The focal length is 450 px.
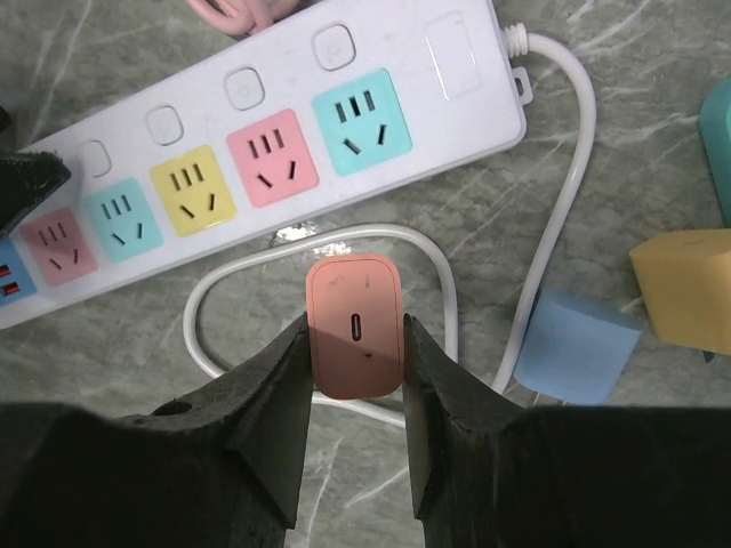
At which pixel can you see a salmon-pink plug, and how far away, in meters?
(354, 306), 0.129 meters

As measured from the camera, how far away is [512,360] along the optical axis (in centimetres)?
22.2

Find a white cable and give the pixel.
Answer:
(388, 232)

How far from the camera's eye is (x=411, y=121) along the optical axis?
17.8cm

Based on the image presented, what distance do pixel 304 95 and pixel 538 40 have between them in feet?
0.315

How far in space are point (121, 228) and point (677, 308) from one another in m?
0.250

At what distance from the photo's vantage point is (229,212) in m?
0.203

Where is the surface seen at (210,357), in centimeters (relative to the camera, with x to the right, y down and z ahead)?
(-9.5, 5.1, 26.2)

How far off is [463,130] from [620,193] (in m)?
0.082

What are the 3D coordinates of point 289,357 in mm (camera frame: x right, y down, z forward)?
(-20, 21, 109)

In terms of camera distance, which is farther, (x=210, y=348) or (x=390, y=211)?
(x=210, y=348)

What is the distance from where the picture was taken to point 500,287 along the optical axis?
0.220 m

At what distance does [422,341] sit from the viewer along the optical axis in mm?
120

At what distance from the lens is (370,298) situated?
0.425ft

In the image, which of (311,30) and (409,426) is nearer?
(409,426)

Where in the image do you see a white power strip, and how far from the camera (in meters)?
(257,160), 0.194 meters

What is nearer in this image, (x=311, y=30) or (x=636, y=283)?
(x=311, y=30)

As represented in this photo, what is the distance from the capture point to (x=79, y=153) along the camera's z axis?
0.688ft

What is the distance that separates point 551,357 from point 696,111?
12.0 centimetres

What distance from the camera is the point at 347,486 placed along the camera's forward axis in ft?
0.879
